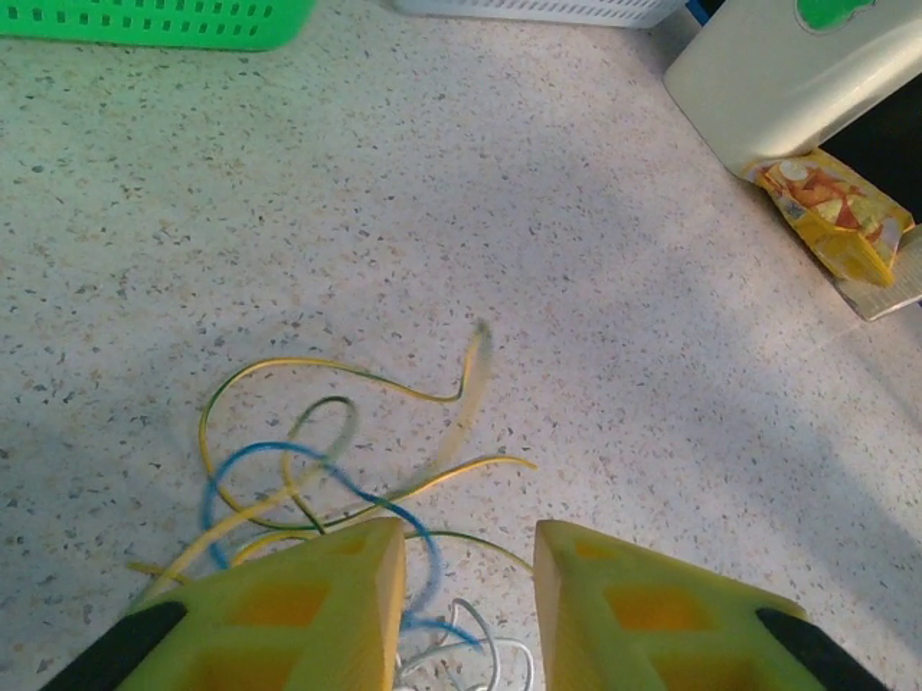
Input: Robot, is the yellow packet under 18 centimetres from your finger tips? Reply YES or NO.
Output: NO
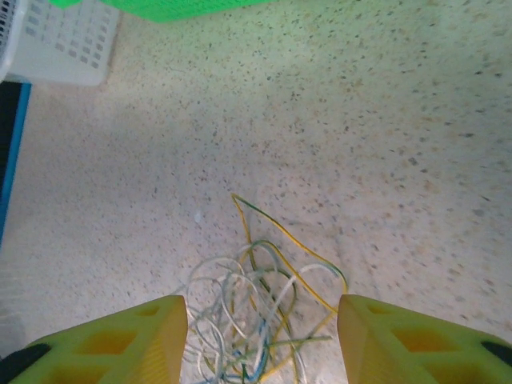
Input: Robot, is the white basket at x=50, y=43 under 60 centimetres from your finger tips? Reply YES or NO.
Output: YES
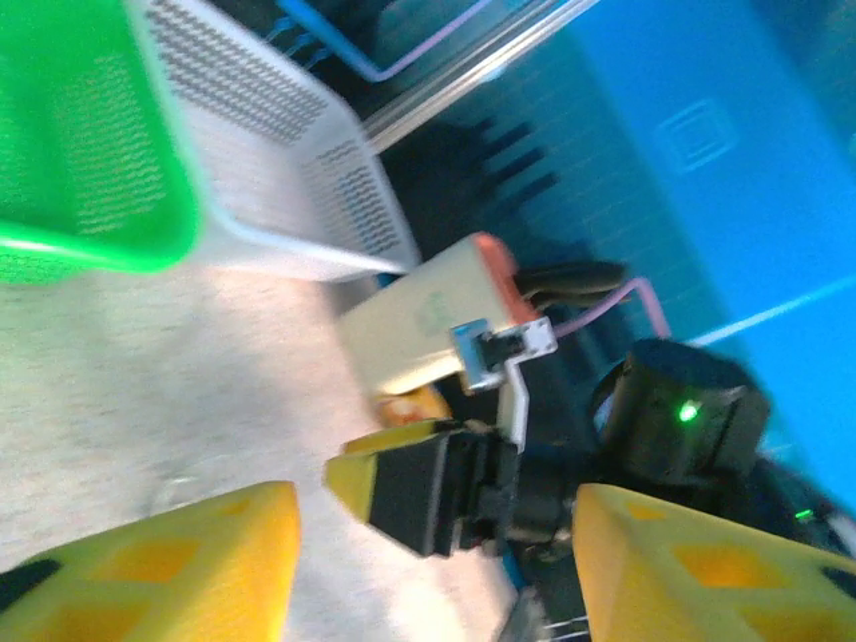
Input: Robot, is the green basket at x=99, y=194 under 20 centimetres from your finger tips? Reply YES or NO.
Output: NO
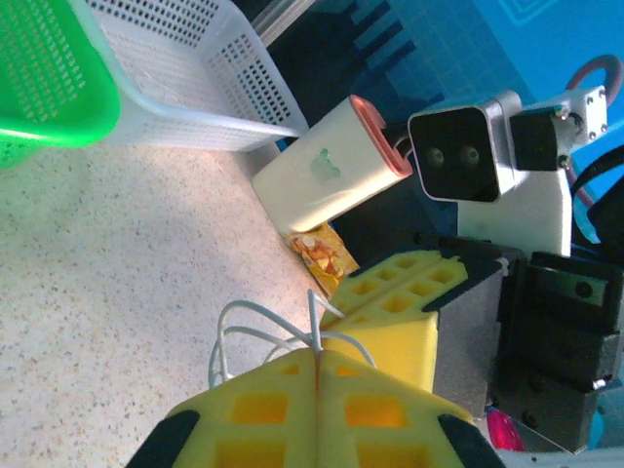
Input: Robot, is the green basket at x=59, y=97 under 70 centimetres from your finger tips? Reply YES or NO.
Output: YES
